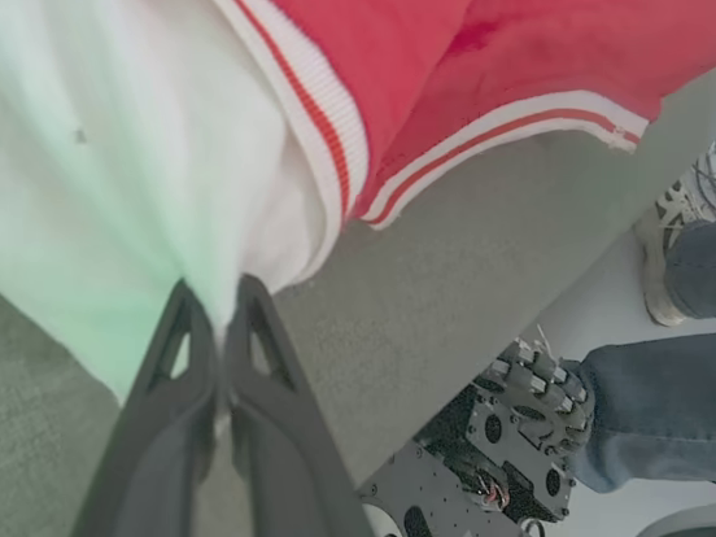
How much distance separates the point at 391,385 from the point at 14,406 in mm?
146

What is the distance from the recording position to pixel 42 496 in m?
0.143

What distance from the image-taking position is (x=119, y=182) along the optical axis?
0.103m

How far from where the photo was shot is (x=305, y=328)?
0.711 feet

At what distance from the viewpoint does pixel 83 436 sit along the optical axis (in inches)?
5.90

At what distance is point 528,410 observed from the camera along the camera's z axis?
610mm

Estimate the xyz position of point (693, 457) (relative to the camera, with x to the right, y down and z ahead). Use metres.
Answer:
(0.332, 0.187, 0.740)

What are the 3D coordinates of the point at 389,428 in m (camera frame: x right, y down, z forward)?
(0.010, 0.060, 0.256)

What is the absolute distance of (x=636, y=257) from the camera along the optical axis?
1.117 metres

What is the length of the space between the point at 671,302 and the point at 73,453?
1.121 meters

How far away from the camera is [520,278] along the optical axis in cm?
33.2

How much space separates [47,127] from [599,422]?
2.534 ft

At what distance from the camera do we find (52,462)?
0.474 ft

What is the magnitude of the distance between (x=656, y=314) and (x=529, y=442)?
60.7 centimetres

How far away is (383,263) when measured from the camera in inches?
9.84

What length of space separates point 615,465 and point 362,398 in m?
0.627

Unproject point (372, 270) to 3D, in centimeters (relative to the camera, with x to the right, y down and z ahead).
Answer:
(0.5, 0.1, 24.6)
